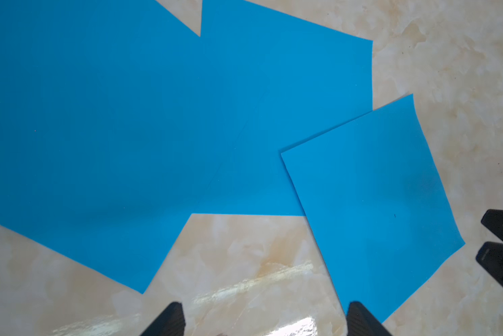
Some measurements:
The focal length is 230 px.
> Gust hitting the blue paper @ column 365, row 178 on its outward-facing side: would it move right or left in the photo?
a) right b) left
b
> Does the blue paper @ column 365, row 178 appear somewhere other than right of the photo's centre?
a) no b) yes
a
